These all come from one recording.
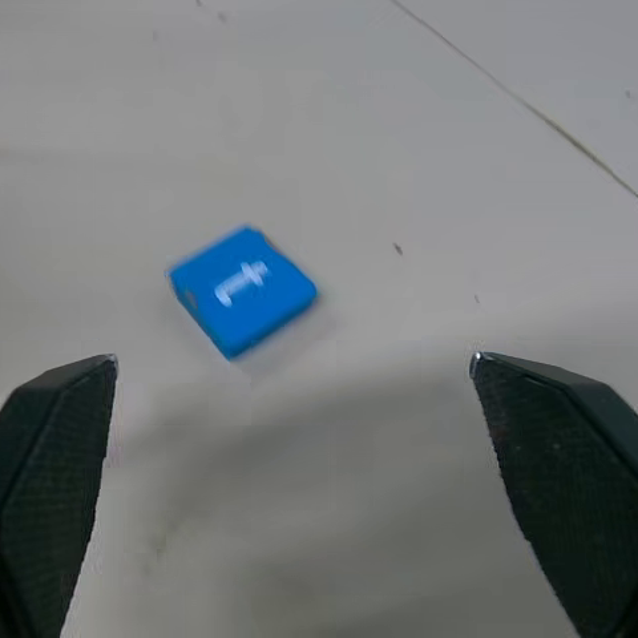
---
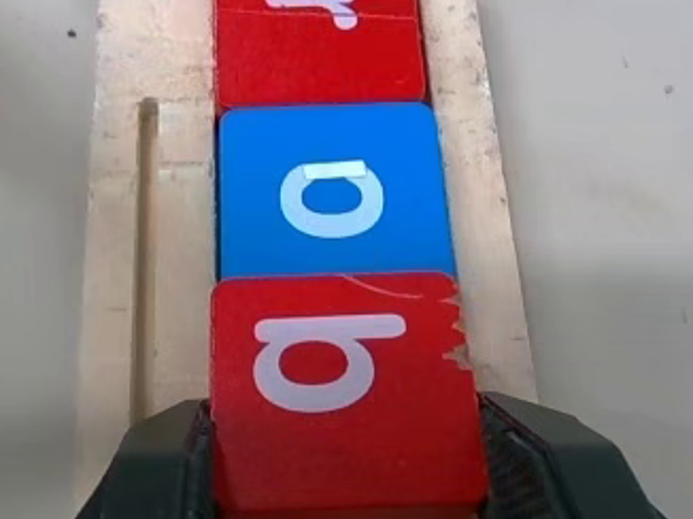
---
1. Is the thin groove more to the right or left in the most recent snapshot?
left
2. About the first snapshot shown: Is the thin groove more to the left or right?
right
